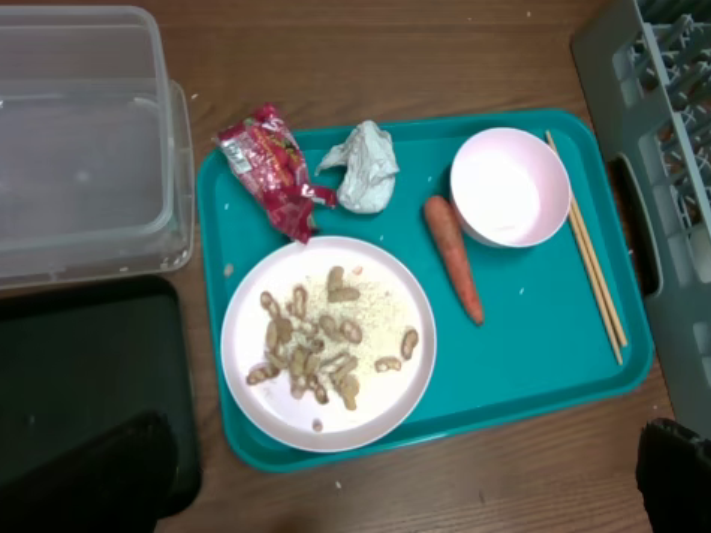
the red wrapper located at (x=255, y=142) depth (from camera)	43.8 cm.
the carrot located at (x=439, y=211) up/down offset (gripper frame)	Down by 8.6 cm.
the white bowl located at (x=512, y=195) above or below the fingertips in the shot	Above.
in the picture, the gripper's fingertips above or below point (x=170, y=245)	Below.
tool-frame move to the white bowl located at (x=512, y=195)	Right by 10.4 cm / down by 8.2 cm / forward by 40.5 cm.
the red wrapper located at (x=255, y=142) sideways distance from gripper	Left by 14.0 cm.
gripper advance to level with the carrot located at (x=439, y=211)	36.5 cm.
